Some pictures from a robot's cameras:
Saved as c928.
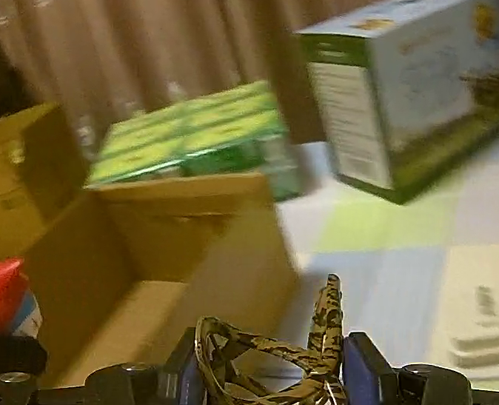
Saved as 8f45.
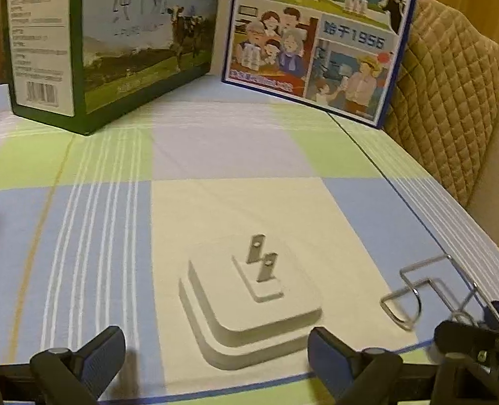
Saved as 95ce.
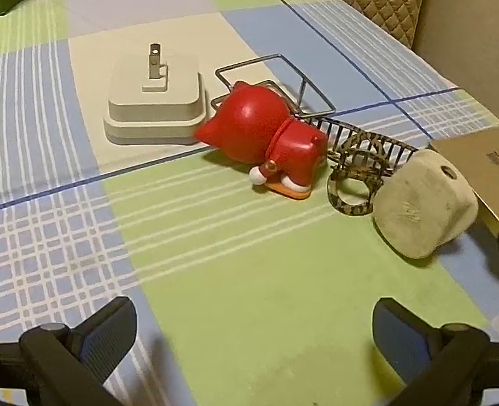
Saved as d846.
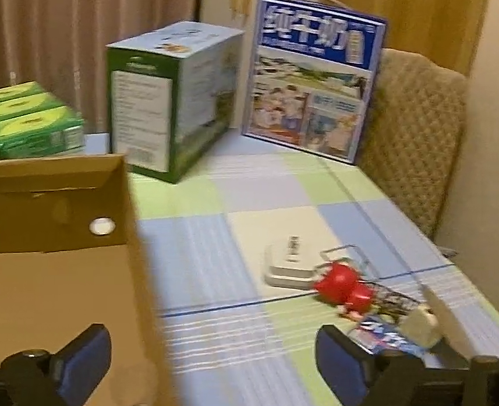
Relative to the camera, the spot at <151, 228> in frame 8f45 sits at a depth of 235 millimetres.
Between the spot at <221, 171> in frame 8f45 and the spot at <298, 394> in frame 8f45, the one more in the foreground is the spot at <298, 394> in frame 8f45.
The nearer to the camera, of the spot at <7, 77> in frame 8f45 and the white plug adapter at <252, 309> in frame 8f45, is the white plug adapter at <252, 309> in frame 8f45.
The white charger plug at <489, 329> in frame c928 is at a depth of 386 millimetres.
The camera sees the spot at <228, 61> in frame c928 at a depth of 1702 millimetres.
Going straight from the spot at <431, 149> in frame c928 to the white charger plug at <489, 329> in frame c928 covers 291 millimetres.
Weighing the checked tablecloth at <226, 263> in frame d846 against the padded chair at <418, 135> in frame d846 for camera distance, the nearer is the checked tablecloth.
